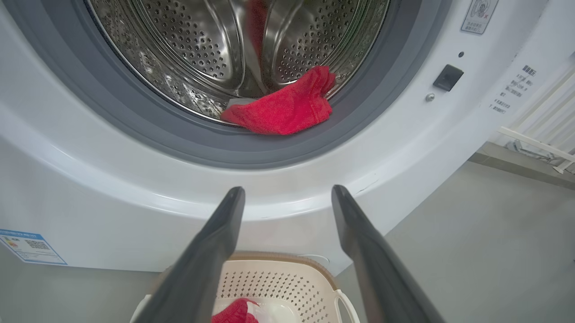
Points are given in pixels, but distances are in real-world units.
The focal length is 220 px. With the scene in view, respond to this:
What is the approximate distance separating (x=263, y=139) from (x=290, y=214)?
111 mm

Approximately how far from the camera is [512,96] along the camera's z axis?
20.3 cm

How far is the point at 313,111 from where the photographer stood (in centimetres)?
25.3

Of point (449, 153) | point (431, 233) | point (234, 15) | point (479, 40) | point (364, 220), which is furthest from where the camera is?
point (431, 233)

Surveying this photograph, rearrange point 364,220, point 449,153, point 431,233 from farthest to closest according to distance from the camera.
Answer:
point 431,233
point 449,153
point 364,220

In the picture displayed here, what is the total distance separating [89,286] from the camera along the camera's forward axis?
1.152ft

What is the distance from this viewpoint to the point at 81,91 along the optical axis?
173 mm

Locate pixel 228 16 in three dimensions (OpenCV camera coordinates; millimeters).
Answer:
(-122, -289, 439)

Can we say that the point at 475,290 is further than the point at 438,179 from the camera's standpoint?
Yes

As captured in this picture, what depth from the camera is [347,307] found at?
12.44 inches

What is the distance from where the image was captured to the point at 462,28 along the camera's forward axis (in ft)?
0.568

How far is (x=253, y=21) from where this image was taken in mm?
445

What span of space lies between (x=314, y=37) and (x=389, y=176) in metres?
0.353

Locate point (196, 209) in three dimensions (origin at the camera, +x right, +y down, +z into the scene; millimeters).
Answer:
(-118, 68, 279)

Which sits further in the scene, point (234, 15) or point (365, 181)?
point (234, 15)

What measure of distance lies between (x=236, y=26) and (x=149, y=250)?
1.478ft

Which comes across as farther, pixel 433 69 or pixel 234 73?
pixel 234 73

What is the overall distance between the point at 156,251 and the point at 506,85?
18.78 inches

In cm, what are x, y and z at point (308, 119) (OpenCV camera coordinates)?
(2.4, -4.3, 25.2)

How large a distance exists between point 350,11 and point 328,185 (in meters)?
0.376

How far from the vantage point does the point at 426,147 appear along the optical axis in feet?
0.798

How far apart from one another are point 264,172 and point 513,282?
3.079 ft

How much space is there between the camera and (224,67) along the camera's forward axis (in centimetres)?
50.2
